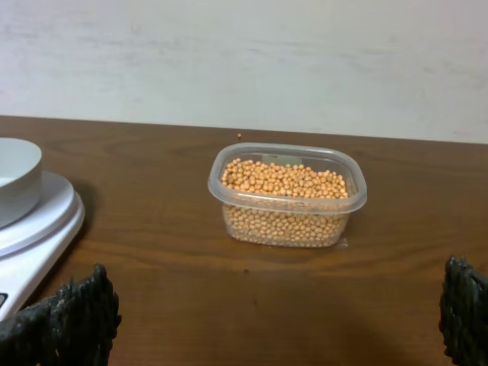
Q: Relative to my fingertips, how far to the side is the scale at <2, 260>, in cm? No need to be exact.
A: Roughly 23 centimeters left for the scale at <2, 260>.
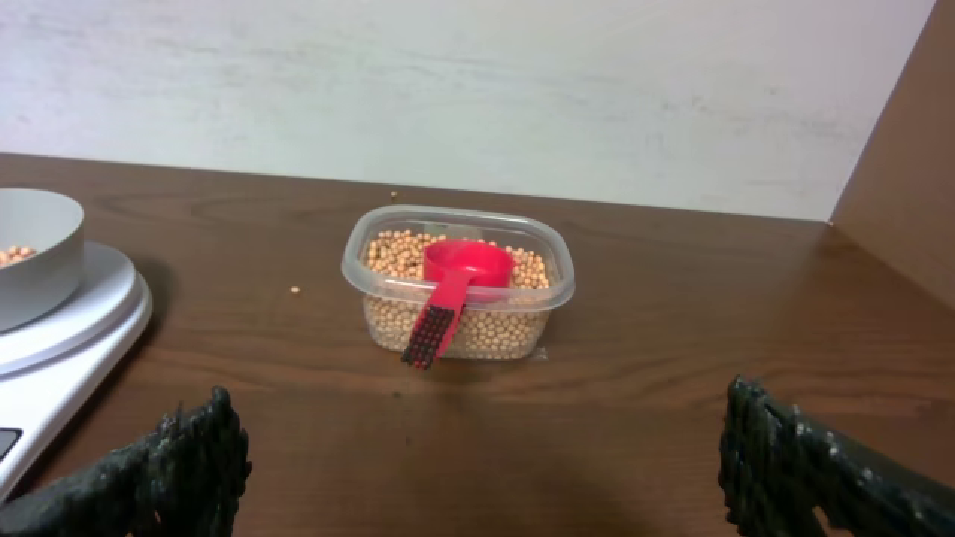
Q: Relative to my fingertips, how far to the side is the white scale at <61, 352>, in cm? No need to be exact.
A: Roughly 24 centimeters left for the white scale at <61, 352>.
